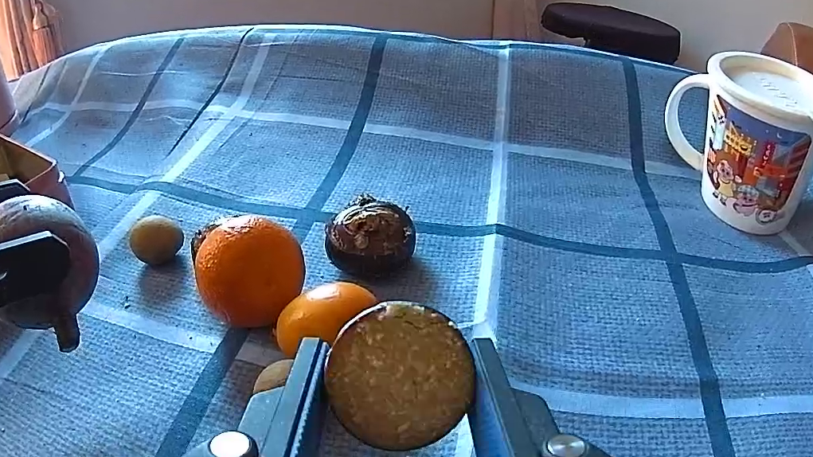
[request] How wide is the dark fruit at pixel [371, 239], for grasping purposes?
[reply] Measured across, the dark fruit at pixel [371, 239] comes to 43 mm.
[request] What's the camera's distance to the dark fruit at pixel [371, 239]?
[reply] From where the picture was taken, the dark fruit at pixel [371, 239] is about 227 mm away.
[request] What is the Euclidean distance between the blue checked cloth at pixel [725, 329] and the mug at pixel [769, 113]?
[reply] Taking depth into account, the blue checked cloth at pixel [725, 329] and the mug at pixel [769, 113] are 124 mm apart.
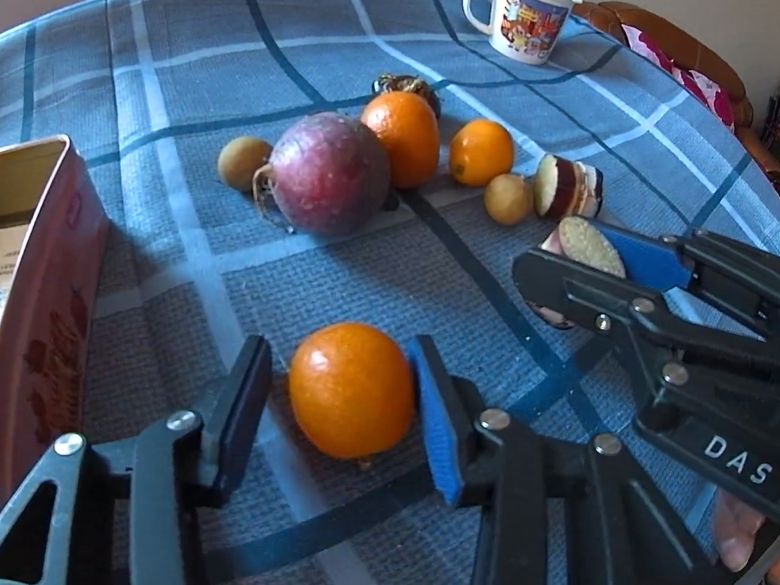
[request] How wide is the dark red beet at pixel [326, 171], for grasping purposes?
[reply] Measured across, the dark red beet at pixel [326, 171] comes to 48 mm.
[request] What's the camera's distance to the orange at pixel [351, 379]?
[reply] From where the picture was taken, the orange at pixel [351, 379] is about 96 mm away.
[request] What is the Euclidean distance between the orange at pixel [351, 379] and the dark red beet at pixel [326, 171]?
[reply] Taking depth into account, the orange at pixel [351, 379] and the dark red beet at pixel [326, 171] are 74 mm apart.
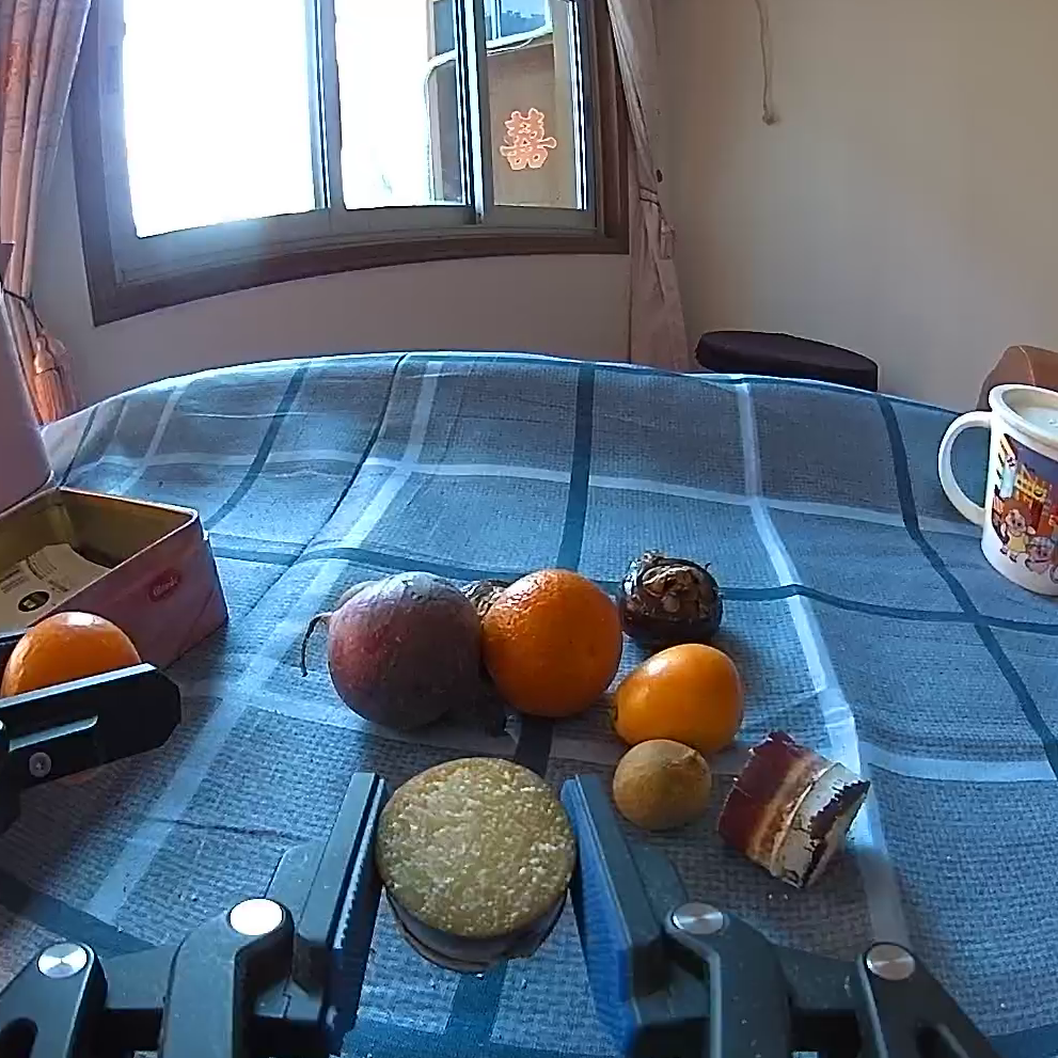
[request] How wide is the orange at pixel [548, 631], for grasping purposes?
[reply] Measured across, the orange at pixel [548, 631] comes to 45 mm.
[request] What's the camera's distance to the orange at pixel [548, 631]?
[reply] From where the picture was taken, the orange at pixel [548, 631] is about 199 mm away.
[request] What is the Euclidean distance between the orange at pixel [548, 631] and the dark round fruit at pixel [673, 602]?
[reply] Taking depth into account, the orange at pixel [548, 631] and the dark round fruit at pixel [673, 602] are 65 mm apart.
